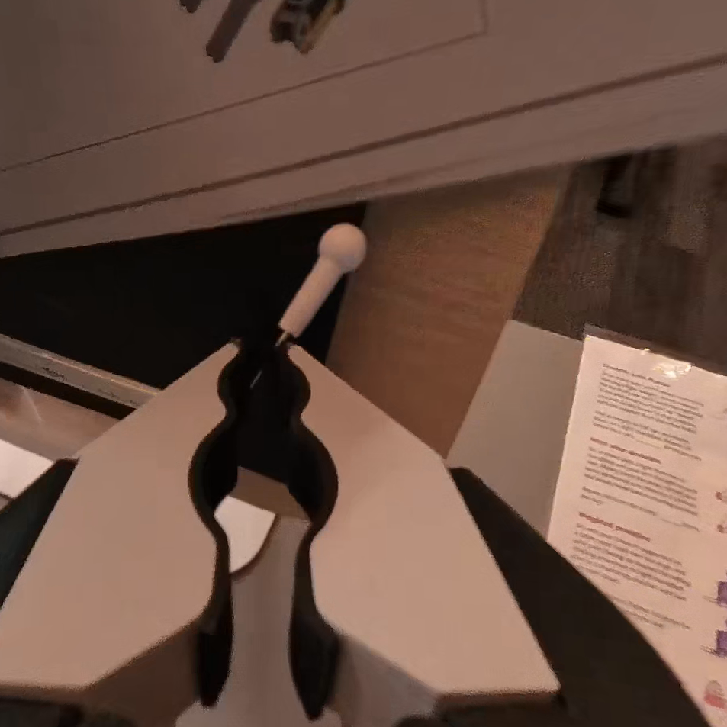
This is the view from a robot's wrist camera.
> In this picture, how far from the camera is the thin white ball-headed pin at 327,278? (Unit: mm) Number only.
136
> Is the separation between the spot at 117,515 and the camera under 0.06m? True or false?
false
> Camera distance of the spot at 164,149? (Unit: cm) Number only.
13.0
